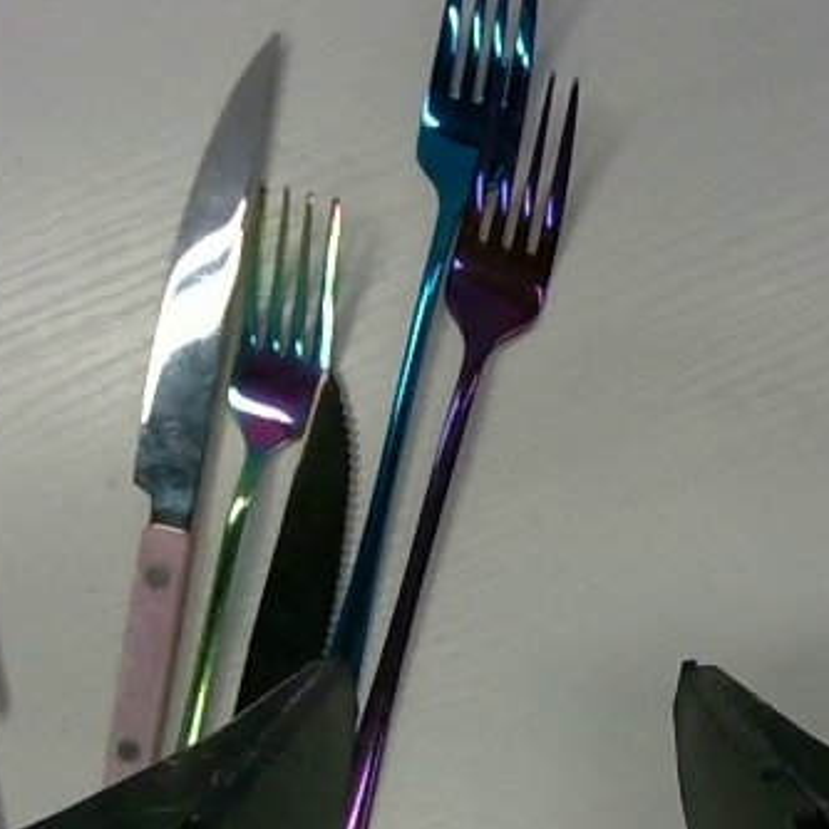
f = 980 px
Operator: Which direction, right or left as seen in the image, should the black knife located at (301, 542) be nudged to get it closer to the blue fork located at (472, 107)? Return JSON.
Robot: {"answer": "right"}
Operator: To line the green fork located at (276, 380) up horizontally with the blue fork located at (472, 107) in the image, which way should it not slide, right or left? Return JSON.
Robot: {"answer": "left"}
Operator: Which way could the purple fork located at (482, 306) slide in the image and risk hitting the green fork located at (276, 380), left or right? Return JSON.
Robot: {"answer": "left"}
Operator: Would turning the camera to the right make the pink-handled knife located at (199, 358) drift toward the edge of the frame? Return JSON.
Robot: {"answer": "yes"}
Operator: To move the pink-handled knife located at (199, 358) toward the frame edge it is already nearest, should the wrist yaw right or left? Return JSON.
Robot: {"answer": "right"}
